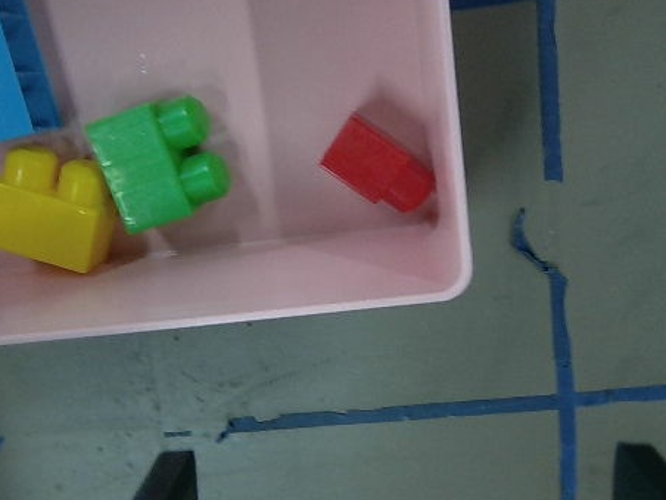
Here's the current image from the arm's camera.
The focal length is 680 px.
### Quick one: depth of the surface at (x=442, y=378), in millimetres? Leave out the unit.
418

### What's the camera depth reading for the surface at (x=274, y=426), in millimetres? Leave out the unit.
438

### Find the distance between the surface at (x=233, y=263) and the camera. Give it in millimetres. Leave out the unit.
375

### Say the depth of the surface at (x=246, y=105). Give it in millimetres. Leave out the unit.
382

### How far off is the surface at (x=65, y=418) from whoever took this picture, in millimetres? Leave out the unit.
451

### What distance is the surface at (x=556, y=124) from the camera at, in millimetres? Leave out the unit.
370

